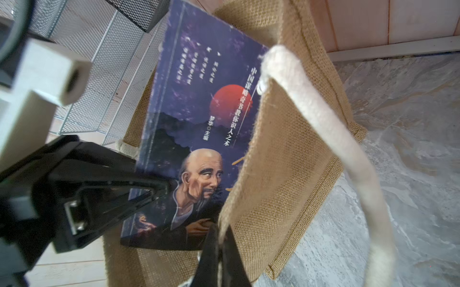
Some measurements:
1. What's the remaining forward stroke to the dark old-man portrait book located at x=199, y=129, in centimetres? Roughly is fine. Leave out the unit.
6
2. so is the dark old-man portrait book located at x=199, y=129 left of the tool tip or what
Yes.
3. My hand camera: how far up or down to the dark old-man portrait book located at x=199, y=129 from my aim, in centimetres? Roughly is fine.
4 up
